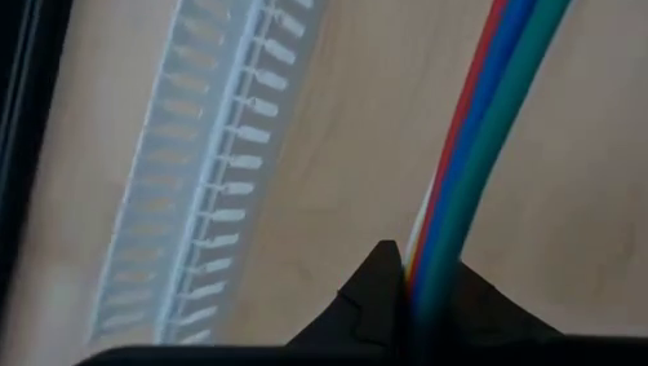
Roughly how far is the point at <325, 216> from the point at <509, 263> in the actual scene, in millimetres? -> around 89 millimetres
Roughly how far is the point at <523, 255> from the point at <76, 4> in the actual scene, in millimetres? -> around 343 millimetres
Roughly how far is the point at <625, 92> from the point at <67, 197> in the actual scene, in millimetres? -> around 340 millimetres
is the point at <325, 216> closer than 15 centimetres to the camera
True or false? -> false
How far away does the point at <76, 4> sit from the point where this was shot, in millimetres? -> around 321 millimetres
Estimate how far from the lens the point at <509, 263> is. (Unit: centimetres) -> around 16.3 centimetres
